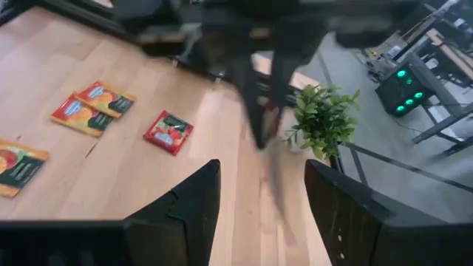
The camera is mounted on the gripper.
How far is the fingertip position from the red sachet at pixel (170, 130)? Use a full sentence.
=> Distance from the claw tips to the red sachet at pixel (170, 130) is estimated at 352 mm.
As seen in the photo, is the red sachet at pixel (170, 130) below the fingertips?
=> No.
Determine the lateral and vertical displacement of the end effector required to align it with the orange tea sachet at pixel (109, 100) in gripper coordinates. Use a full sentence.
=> To line the gripper up with the orange tea sachet at pixel (109, 100) in its own frame, it should move 231 mm to the left and 39 mm down.
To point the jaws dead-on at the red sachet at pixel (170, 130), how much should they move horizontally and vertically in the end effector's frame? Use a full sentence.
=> The sideways and vertical offset from the gripper's axis to the red sachet at pixel (170, 130) is 131 mm to the left and 96 mm down.
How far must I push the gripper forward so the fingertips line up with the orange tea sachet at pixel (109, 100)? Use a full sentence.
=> The gripper's remaining advance to be level with the orange tea sachet at pixel (109, 100) is 309 mm.
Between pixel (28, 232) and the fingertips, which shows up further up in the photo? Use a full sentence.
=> In the photo, the fingertips appear further up.
